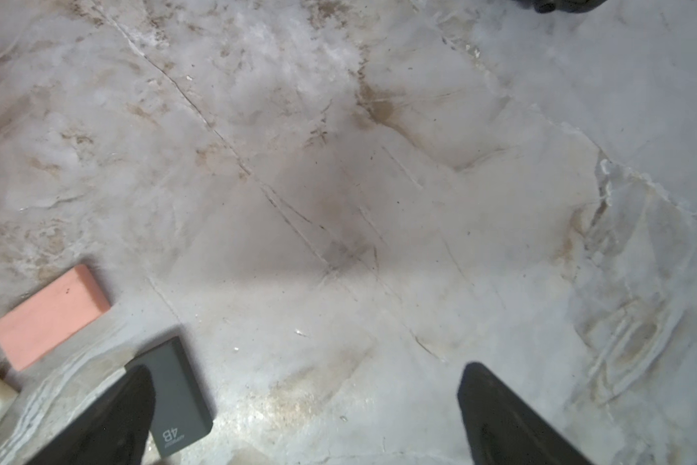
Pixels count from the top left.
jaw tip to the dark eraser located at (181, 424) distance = 9.9 centimeters
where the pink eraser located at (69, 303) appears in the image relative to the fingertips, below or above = above
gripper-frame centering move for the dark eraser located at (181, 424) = left by 6.0 centimeters, then down by 7.2 centimeters
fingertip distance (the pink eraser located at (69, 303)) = 12.8 centimeters
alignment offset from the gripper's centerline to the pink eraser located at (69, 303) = left by 11.3 centimeters, then down by 2.6 centimeters
